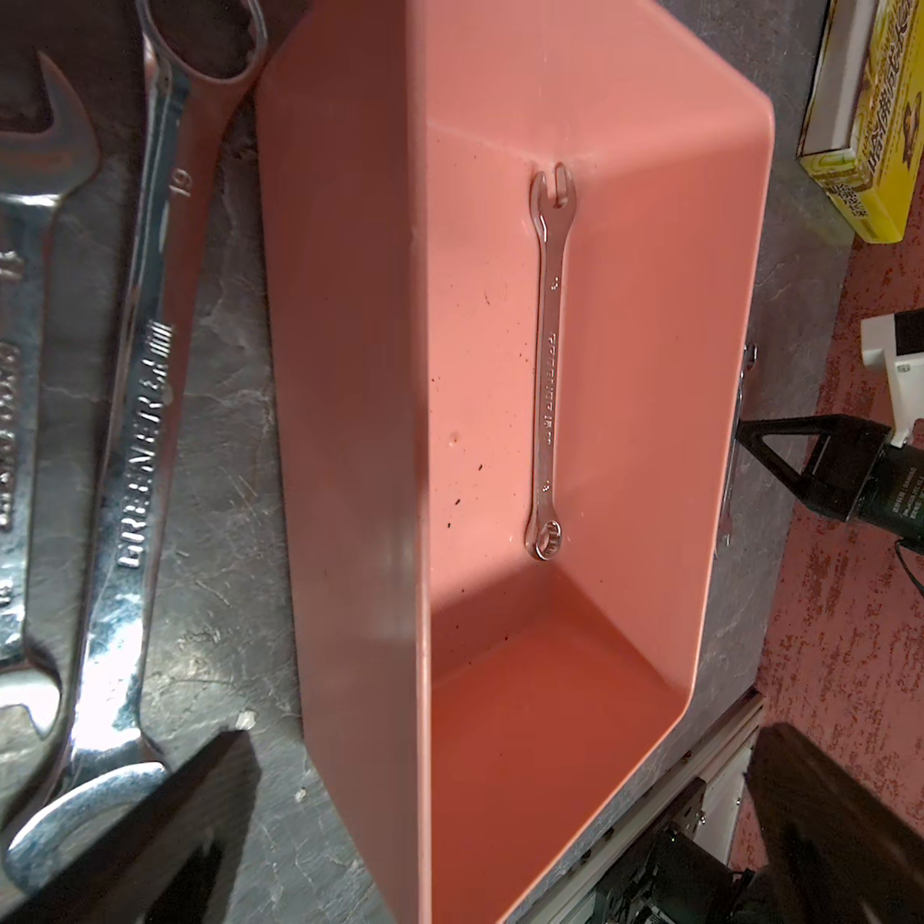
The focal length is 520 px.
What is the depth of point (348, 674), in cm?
14.5
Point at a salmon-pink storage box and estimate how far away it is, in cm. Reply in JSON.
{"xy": [497, 675], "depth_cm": 25.1}
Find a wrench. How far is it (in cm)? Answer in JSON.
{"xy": [106, 768], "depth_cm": 14.4}
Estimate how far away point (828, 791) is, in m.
0.075
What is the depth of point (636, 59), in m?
0.152
